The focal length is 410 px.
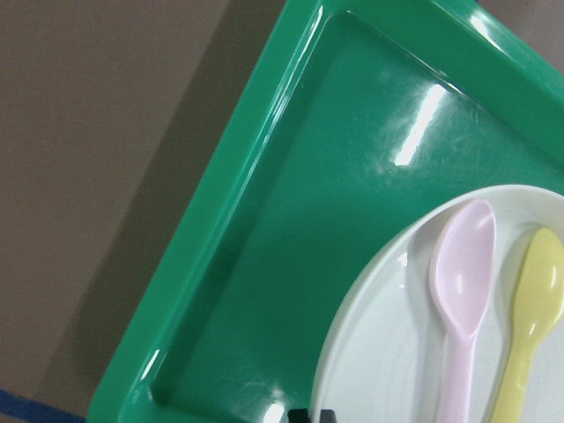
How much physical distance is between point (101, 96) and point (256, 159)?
0.247 feet

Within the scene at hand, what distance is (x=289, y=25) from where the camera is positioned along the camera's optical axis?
17.2cm

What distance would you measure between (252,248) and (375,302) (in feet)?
0.237

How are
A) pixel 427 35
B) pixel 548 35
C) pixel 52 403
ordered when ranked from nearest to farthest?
pixel 52 403
pixel 427 35
pixel 548 35

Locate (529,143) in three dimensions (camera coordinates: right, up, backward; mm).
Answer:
(151, 43, -250)

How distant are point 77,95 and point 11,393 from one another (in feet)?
0.444

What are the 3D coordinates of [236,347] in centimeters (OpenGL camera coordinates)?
(-2.3, -6.9, -20.9)

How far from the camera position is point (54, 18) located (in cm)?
17.3

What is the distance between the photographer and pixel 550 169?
0.841 ft

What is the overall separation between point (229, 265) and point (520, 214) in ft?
0.436

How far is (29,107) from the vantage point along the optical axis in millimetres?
173

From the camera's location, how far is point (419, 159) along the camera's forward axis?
0.753 ft

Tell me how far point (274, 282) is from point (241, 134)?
8.2cm

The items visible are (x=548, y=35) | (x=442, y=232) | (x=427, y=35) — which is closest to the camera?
(x=442, y=232)

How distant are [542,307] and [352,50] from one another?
0.151 metres

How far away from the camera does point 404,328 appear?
0.537ft

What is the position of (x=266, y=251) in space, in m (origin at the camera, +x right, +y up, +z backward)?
(-0.008, -0.020, -0.209)

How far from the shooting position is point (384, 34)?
0.705 feet

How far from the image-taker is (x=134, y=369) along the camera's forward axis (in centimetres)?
16.4

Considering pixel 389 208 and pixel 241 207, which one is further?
pixel 389 208

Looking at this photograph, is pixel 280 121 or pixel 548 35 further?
pixel 548 35

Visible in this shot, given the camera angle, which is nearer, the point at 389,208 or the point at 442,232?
the point at 442,232

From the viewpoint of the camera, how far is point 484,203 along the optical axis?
0.163 meters
